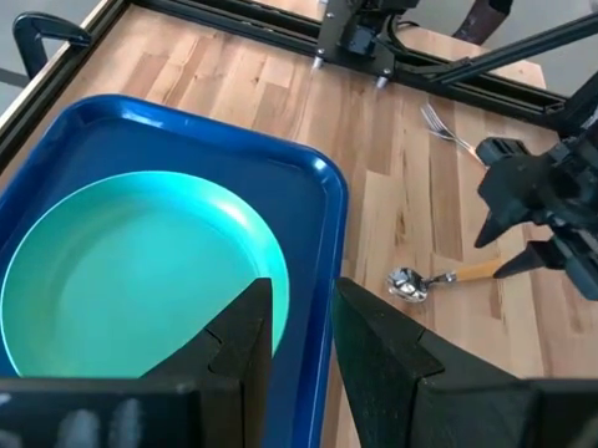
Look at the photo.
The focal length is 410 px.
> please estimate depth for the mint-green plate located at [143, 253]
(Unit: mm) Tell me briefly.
About 415 millimetres from the camera.
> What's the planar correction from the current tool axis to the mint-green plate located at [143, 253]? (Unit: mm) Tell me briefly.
Go 140 millimetres to the left and 111 millimetres down.
